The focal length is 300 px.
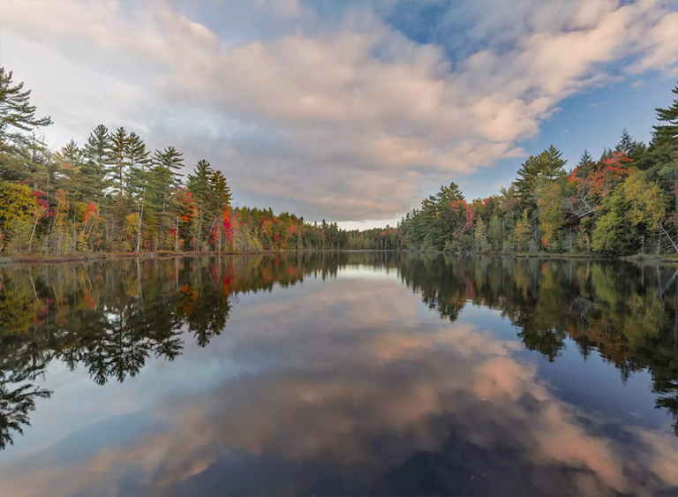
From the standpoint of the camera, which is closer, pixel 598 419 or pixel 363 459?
pixel 363 459

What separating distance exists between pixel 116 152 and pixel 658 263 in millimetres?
75869

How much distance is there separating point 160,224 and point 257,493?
2349 inches

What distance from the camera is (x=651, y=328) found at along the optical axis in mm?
9734

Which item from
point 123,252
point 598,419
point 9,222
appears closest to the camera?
point 598,419

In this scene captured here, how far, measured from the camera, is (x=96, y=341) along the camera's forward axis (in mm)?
8633

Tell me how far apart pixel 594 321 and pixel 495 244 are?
71.2m

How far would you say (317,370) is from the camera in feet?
23.0

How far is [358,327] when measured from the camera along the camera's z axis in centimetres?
1066

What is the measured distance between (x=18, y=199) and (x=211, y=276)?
80.5ft

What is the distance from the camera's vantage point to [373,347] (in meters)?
8.66

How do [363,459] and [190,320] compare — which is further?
[190,320]

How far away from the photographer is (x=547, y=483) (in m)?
3.60

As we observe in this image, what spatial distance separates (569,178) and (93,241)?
271 ft

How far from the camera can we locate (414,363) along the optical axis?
7414 mm

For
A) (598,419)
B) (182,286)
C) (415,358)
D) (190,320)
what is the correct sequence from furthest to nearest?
(182,286)
(190,320)
(415,358)
(598,419)

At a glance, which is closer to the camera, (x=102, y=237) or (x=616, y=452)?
(x=616, y=452)

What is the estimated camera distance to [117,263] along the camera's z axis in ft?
117

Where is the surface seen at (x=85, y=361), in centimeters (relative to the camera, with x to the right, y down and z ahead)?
(-620, 276, 727)

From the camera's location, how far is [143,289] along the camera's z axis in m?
17.1

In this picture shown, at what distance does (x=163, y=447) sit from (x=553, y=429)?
19.5ft

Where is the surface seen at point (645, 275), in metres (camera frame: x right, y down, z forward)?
(24.43, 2.18, 23.69)

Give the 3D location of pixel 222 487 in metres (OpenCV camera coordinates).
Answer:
(-1.39, 2.84, 3.53)
